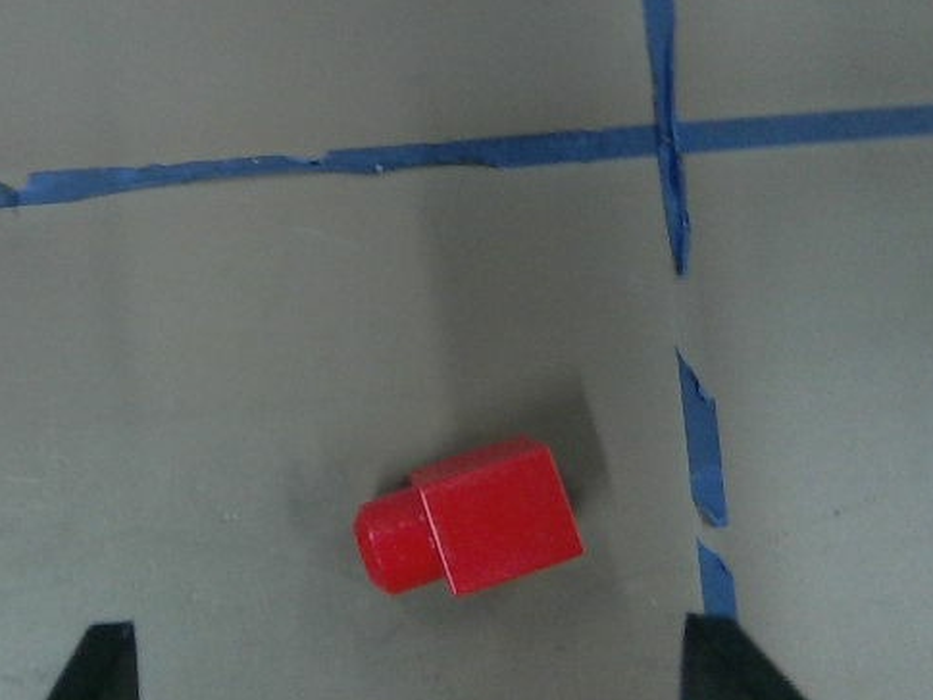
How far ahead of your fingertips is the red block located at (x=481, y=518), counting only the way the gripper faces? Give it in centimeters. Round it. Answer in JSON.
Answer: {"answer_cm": 8}
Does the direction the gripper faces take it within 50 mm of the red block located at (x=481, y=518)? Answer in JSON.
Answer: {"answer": true}
